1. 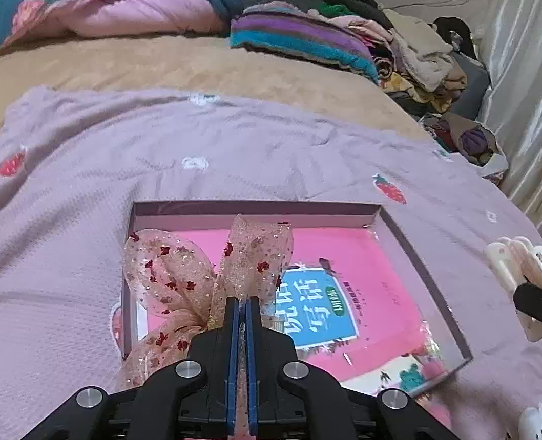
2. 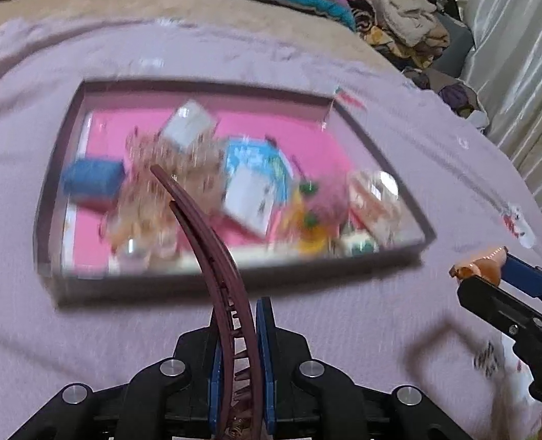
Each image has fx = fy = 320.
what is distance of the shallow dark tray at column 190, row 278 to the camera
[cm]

roughly 17 cm

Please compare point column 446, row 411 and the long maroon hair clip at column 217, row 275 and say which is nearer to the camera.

the long maroon hair clip at column 217, row 275

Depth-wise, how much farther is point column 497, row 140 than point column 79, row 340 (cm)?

roughly 119 cm

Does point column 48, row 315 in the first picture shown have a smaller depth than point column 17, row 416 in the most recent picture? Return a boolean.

false

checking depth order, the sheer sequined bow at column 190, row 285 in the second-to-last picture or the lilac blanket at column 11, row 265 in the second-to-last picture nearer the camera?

the sheer sequined bow

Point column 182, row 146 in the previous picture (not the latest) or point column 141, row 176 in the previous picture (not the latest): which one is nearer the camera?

point column 141, row 176 in the previous picture (not the latest)

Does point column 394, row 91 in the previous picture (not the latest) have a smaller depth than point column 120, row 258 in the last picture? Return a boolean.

false

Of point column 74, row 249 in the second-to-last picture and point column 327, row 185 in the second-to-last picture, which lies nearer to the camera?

point column 74, row 249 in the second-to-last picture

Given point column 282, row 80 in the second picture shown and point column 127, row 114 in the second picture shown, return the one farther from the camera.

point column 282, row 80 in the second picture shown

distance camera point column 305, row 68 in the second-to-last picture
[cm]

roughly 98 cm

